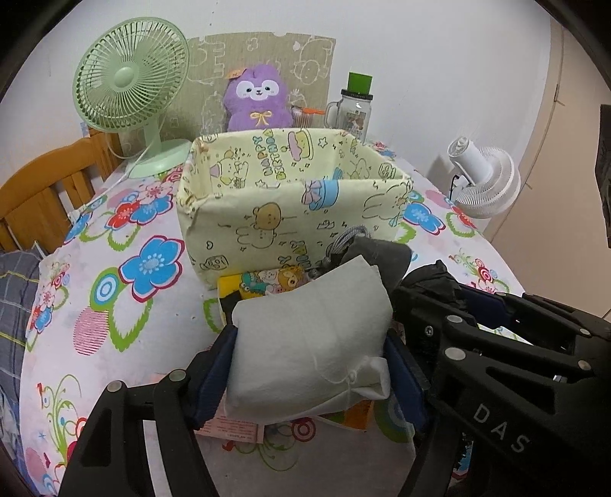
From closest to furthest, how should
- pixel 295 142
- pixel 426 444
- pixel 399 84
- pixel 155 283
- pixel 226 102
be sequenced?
pixel 426 444, pixel 155 283, pixel 295 142, pixel 226 102, pixel 399 84

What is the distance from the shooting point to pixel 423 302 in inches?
4.07

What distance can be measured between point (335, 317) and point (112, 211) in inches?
15.54

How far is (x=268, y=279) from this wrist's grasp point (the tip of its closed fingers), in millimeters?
73

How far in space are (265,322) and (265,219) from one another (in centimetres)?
8.0

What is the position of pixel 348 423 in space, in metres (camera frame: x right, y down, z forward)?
(0.025, 0.098, 0.123)

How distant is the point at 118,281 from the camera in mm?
199

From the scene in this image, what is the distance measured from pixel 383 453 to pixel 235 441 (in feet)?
0.353

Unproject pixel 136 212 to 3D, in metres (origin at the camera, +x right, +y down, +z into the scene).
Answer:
(-0.262, -0.084, 0.281)

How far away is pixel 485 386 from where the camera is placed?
0.039m

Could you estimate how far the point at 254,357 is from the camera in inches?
3.63

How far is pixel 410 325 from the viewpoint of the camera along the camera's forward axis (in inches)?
4.28

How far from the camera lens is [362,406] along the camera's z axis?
0.128m

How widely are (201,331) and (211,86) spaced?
0.553 m

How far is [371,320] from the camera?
9.9cm

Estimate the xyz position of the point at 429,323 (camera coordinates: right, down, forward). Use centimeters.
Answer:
(5.4, 2.5, 9.2)

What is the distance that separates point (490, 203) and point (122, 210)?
0.911 metres

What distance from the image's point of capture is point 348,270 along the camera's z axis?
4.91 inches

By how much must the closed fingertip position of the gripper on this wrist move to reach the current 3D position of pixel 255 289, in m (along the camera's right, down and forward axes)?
(-0.042, -0.017, 0.052)

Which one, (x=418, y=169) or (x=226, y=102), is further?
(x=418, y=169)

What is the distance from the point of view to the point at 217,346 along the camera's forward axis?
0.088 m

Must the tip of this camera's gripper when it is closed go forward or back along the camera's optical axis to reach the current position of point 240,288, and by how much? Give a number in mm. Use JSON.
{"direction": "forward", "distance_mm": 52}

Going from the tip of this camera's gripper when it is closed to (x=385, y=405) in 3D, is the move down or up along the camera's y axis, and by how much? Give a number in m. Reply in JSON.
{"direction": "down", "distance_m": 0.072}

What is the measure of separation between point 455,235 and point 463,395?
1.103 ft

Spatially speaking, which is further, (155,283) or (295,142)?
(295,142)

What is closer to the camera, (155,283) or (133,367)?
(133,367)

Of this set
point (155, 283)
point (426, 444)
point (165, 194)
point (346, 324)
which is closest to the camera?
point (426, 444)
